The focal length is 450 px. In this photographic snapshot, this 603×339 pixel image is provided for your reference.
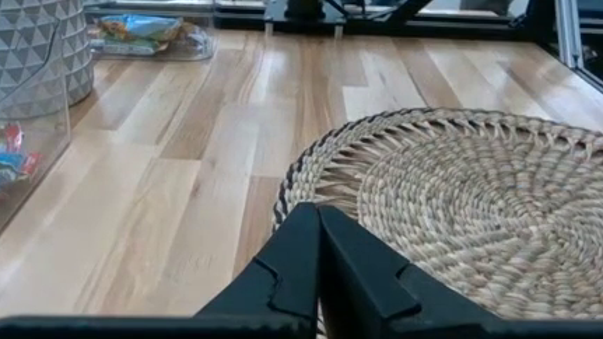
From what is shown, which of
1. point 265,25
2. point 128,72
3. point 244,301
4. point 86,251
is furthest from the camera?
point 265,25

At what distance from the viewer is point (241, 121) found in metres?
0.46

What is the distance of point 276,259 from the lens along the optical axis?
0.248 feet

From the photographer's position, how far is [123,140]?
41.5 centimetres

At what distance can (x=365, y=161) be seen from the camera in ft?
1.31

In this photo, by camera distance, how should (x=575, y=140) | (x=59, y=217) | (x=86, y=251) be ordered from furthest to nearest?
(x=575, y=140) > (x=59, y=217) > (x=86, y=251)

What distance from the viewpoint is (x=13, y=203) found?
32.7cm

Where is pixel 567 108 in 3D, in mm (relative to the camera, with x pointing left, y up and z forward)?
(-302, 70, 524)

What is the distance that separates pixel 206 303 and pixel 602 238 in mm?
277

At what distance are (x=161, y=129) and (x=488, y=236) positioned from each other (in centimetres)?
30.2

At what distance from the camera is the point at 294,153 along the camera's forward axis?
0.41 m

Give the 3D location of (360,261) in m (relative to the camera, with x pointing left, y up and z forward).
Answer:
(-0.010, -0.015, 0.076)

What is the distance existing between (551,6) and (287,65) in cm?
42.5

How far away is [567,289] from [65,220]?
338 millimetres

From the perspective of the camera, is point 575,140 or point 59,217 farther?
point 575,140

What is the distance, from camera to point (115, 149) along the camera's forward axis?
0.40m

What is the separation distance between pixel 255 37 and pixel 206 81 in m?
0.18

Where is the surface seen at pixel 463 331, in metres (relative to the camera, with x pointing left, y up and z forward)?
(-0.014, -0.014, 0.041)

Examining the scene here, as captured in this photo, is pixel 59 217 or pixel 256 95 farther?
pixel 256 95

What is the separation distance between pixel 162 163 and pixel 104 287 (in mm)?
138

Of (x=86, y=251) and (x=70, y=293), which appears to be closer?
(x=70, y=293)

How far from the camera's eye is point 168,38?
0.58 meters

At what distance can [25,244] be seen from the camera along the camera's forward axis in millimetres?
298
